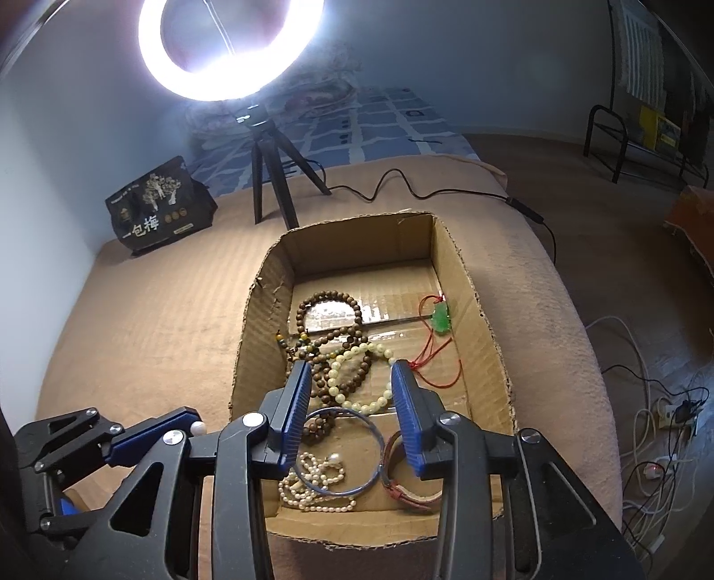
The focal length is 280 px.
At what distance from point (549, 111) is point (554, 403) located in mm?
1861

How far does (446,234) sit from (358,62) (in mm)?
958

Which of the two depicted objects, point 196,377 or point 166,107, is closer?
point 196,377

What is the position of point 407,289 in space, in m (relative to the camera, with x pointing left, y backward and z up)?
(-0.056, -0.270, 0.007)

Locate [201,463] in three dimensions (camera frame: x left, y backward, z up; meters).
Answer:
(0.046, -0.064, -0.051)

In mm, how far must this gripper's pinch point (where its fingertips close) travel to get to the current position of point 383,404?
91

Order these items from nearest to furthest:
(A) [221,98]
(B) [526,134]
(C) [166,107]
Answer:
(A) [221,98] < (C) [166,107] < (B) [526,134]

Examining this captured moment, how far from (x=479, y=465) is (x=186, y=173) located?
0.54m

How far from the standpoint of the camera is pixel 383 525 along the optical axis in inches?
4.91

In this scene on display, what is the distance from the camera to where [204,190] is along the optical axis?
17.70 inches

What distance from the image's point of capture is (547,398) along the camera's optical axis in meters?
0.18

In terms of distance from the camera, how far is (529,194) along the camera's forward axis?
0.87 m

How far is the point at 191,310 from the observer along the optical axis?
12.87 inches

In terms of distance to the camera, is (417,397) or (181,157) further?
(181,157)

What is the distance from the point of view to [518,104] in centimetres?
110.5

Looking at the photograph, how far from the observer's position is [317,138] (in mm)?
703

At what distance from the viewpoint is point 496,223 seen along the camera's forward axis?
32.6cm

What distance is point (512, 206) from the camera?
13.79 inches

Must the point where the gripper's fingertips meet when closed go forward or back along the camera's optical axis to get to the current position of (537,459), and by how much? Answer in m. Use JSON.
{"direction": "back", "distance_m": 0.074}

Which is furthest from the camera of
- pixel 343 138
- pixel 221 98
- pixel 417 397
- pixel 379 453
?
pixel 343 138

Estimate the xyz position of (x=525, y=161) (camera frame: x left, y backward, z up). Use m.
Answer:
(-0.869, -1.043, 0.672)

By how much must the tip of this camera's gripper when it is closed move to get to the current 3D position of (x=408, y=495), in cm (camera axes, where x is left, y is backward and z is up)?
(-3.6, -1.2, -9.3)

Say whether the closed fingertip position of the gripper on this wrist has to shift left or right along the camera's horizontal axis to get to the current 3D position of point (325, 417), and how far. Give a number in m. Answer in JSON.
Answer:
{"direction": "left", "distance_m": 0.021}

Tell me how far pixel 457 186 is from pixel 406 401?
40.2 cm

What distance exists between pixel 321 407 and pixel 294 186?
412 mm

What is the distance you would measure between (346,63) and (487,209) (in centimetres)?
83.8

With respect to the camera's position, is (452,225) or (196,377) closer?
(196,377)
